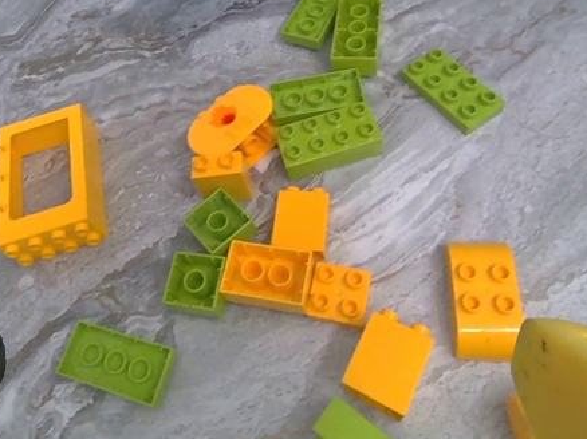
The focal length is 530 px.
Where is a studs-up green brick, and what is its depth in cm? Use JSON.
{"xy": [438, 76], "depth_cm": 35.1}
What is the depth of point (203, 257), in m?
0.31
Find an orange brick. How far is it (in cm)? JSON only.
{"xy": [390, 356], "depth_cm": 25.1}
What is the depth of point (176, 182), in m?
0.37
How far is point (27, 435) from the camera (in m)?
0.30
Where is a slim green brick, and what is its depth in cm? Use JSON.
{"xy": [307, 28], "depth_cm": 40.6}
